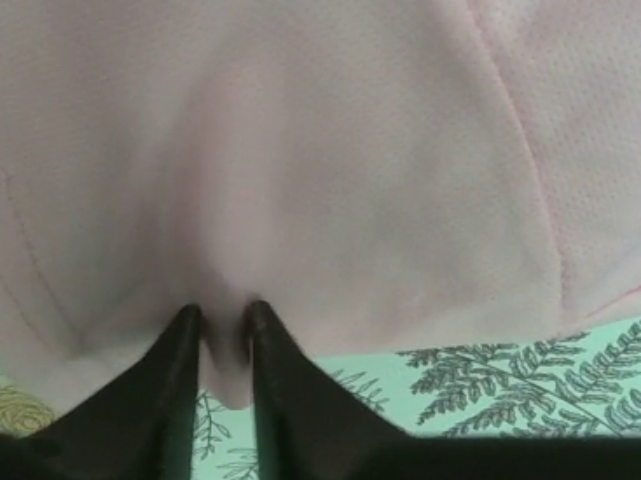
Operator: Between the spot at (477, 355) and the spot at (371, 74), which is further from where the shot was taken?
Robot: The spot at (477, 355).
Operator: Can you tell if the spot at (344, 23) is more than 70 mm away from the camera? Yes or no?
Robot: Yes.
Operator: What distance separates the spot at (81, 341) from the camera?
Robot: 145 mm.
